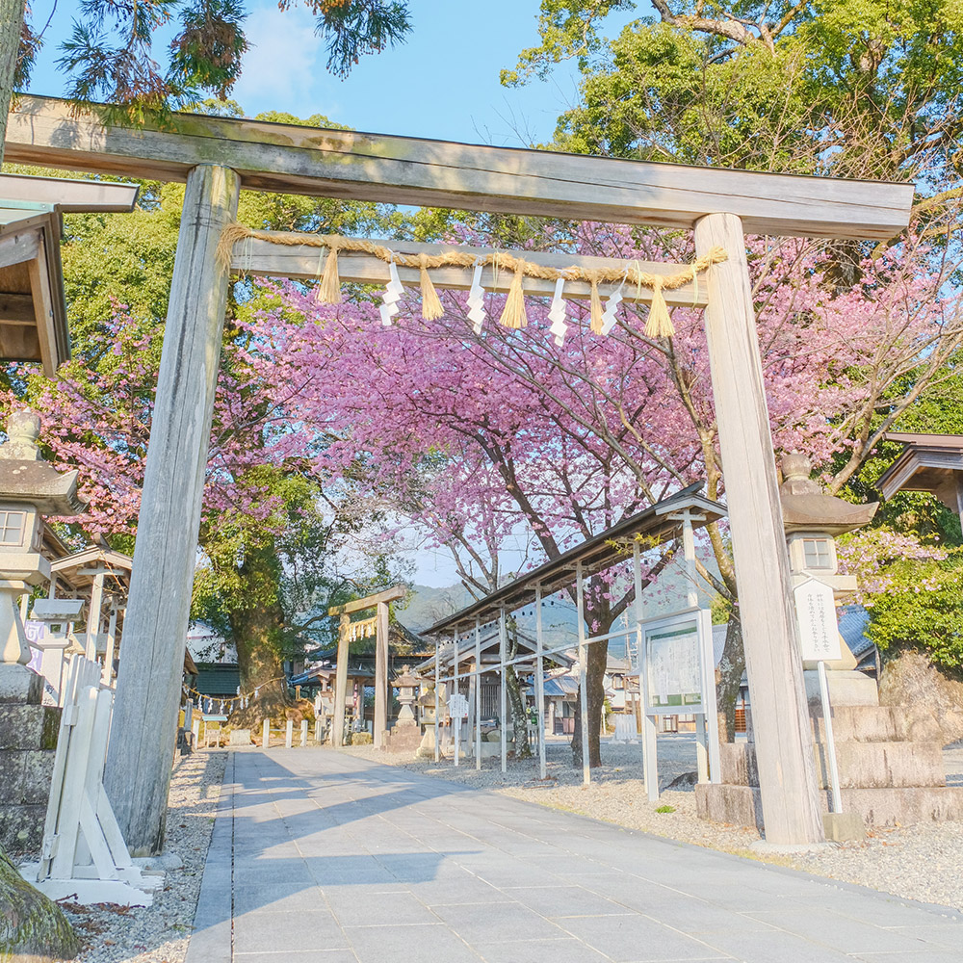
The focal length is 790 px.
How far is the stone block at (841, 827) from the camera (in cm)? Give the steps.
Endpoints: (823, 827), (865, 827)
Physical span ≈ 27.7 cm
Span in pixels = 865 − 823 = 42 px
Depth = focal length × physical span ÷ span in pixels = 790 × 27.7 ÷ 42 = 521.0 cm
